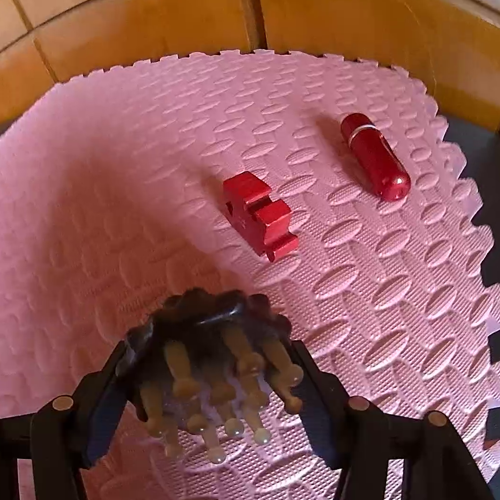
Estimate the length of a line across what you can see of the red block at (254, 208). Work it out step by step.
Real size ≈ 4.8 cm
Endpoints: (228, 178), (290, 251)
Apparent size = √((290 - 228)² + (251 - 178)²) = 96 px
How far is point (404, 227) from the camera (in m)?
0.14
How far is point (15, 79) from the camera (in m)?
0.41
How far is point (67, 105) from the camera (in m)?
0.33
